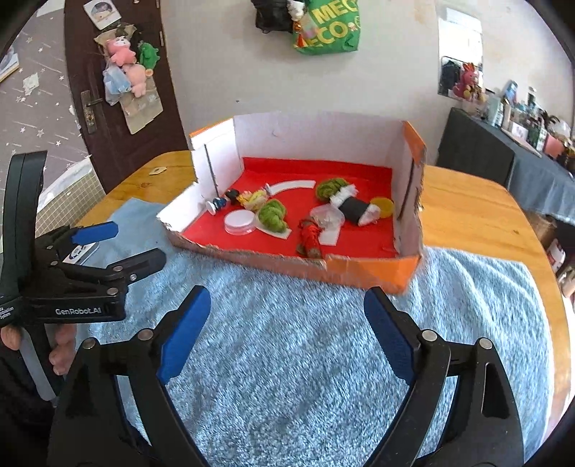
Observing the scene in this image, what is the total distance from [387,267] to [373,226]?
10.7 cm

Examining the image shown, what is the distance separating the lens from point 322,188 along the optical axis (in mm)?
291

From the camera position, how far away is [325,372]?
140mm

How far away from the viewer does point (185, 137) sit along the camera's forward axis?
1.561 meters

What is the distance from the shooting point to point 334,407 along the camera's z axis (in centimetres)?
11.7

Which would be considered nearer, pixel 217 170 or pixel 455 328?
pixel 455 328

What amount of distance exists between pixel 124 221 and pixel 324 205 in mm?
347

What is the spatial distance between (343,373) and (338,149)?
29.6 cm

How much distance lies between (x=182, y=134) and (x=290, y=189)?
1.601 metres

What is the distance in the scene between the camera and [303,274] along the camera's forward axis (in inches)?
7.95

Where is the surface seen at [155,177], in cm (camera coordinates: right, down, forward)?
(-32.3, -12.7, 47.0)

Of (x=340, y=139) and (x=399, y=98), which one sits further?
(x=399, y=98)

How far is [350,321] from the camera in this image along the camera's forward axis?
16.9cm

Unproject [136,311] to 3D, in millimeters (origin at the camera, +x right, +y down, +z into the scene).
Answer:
(-164, 90, 191)

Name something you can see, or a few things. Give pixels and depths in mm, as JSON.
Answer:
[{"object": "white round lid", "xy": [238, 221], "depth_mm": 262}, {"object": "round wooden table", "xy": [468, 211], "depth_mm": 266}, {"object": "small figurine", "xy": [220, 203], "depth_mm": 295}, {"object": "cut-open cardboard box", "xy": [316, 123], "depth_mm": 307}, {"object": "black-and-white doll", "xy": [354, 206], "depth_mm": 255}, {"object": "blue towel", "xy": [294, 341], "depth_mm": 163}]

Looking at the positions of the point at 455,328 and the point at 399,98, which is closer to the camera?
the point at 455,328

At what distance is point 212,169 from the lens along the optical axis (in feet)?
1.040

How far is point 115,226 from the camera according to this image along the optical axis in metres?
0.198
